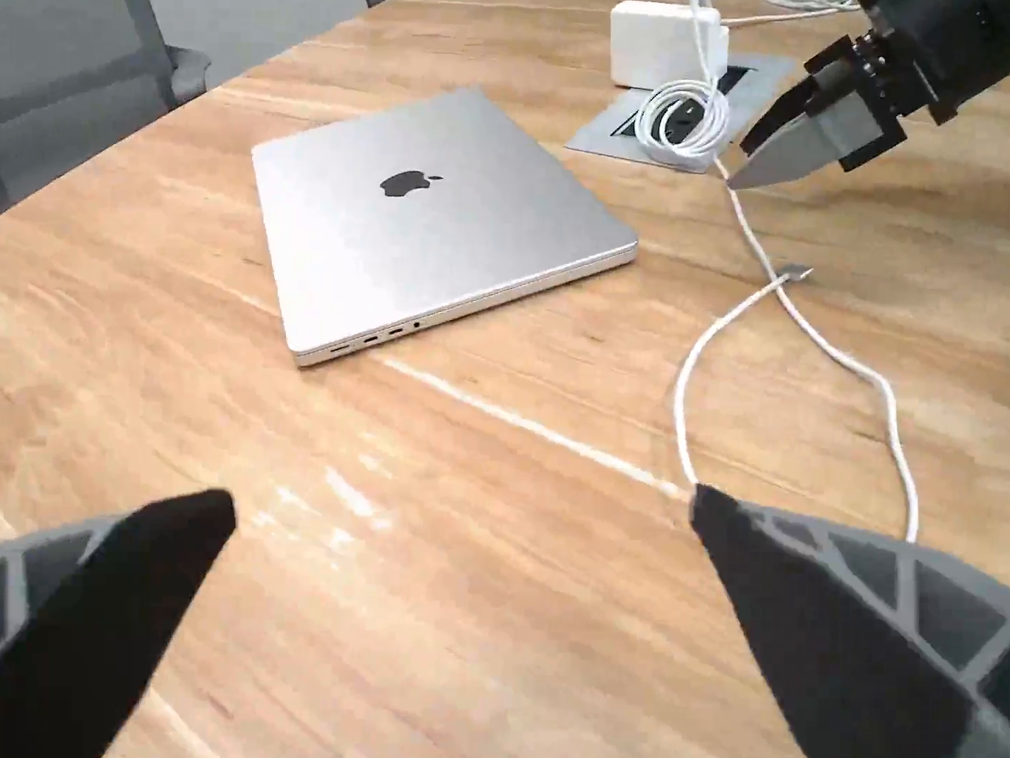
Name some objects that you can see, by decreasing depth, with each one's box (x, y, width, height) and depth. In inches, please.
1. white power adapter: [610, 0, 120, 88]; 23.3 in
2. silver laptop: [253, 88, 385, 277]; 18.7 in

